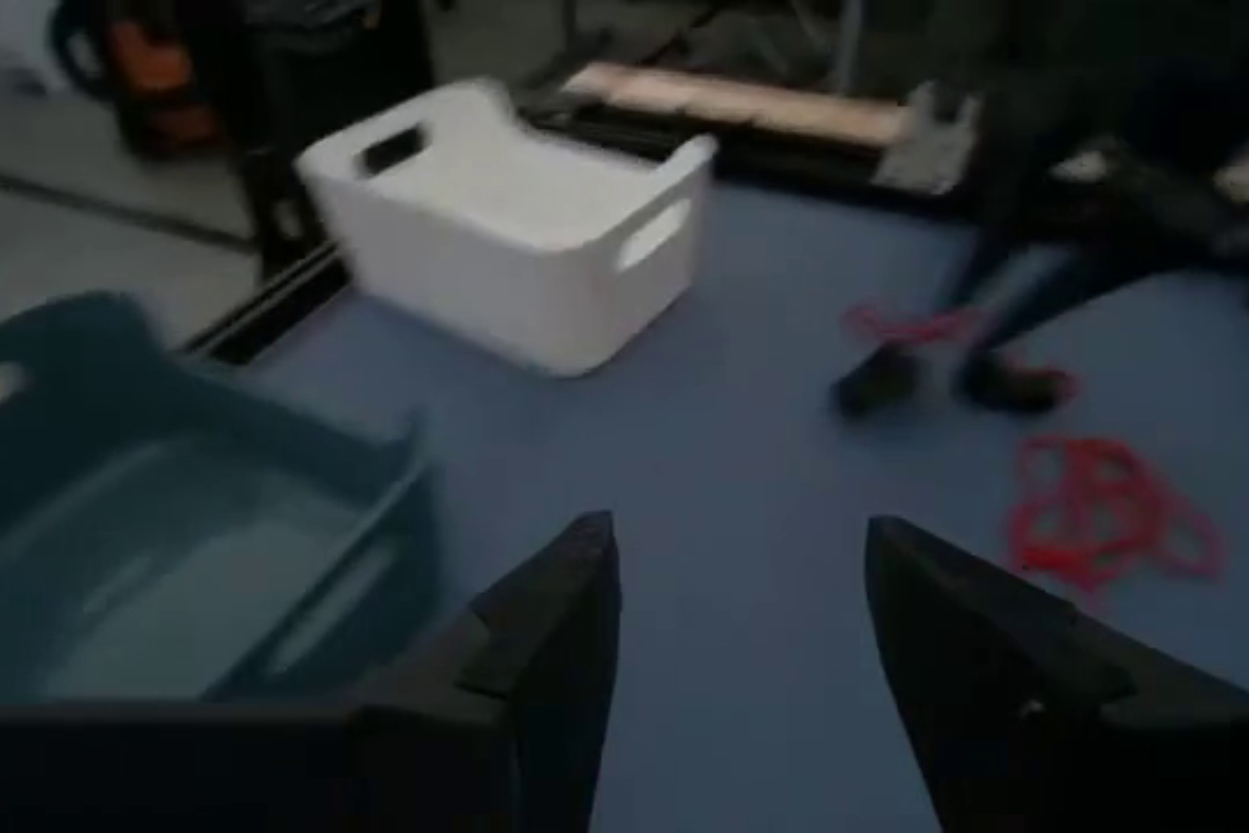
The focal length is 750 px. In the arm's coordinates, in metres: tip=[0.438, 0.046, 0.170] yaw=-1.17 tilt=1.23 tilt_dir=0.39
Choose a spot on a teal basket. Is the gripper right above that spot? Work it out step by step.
Teal basket: at (144, 533)
Going straight down, the gripper lands: below the image
Error right in the image ~ -0.233 m
Error up in the image ~ 0.138 m
Image right, in the arm's axes = (cos(yaw), sin(yaw)) = (cos(-1.17), sin(-1.17)) = (0.390, -0.921)
Image up, in the arm's axes = (-sin(yaw), cos(yaw)) = (0.921, 0.390)
Move = error right * image right + error up * image up = -0.233 * (0.390, -0.921) + 0.138 * (0.921, 0.390) = (0.036, 0.268) m
Goal = tip + move = (0.438, 0.046) + (0.036, 0.268) = (0.474, 0.314) m
Length of the move = sqrt(0.036**2 + 0.268**2) = 0.270 m
Lined up (within 0.02 m)? 0.270 >= 0.02, so no
